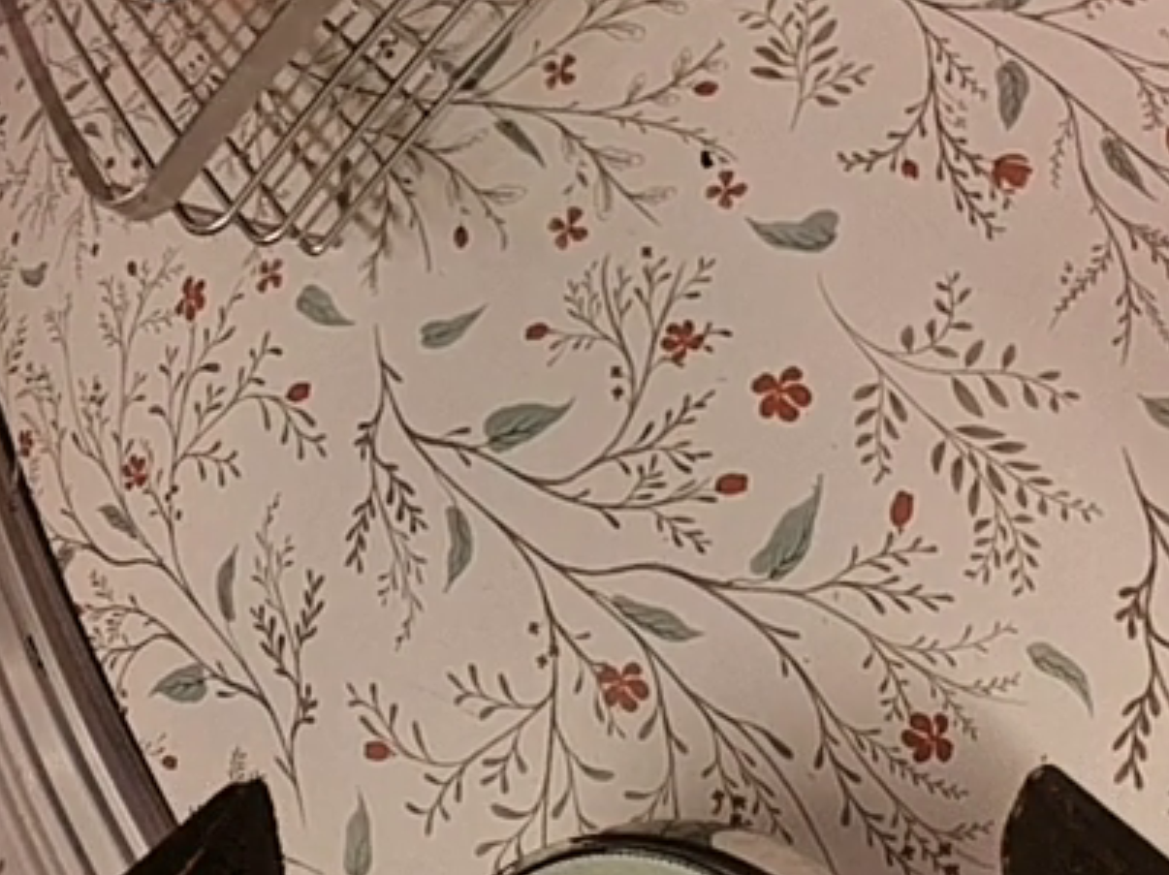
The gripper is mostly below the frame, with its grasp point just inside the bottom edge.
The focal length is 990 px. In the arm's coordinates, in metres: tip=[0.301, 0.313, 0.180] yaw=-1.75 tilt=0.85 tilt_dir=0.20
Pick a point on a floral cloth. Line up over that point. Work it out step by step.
Floral cloth: pixel (949, 341)
Going straight down, the gripper lands at: (887, 717)
Offset right in the image ≈ 0.025 m
Offset up in the image ≈ 0.100 m
Image right, in the arm's axes = (cos(yaw), sin(yaw)) = (cos(-1.75), sin(-1.75)) = (-0.178, -0.984)
Image up, in the arm's axes = (-sin(yaw), cos(yaw)) = (0.984, -0.178)
Move = offset right × image right + offset up × image up = 0.025 × (-0.178, -0.984) + 0.100 × (0.984, -0.178) = (0.094, -0.042) m
New position = tip + move = (0.301, 0.313) + (0.094, -0.042) = (0.395, 0.271) m
Distance to move = √(0.094² + (-0.042)²) = 0.103 m
Already lined up (within 0.02 m)? 0.103 ≥ 0.02, so no
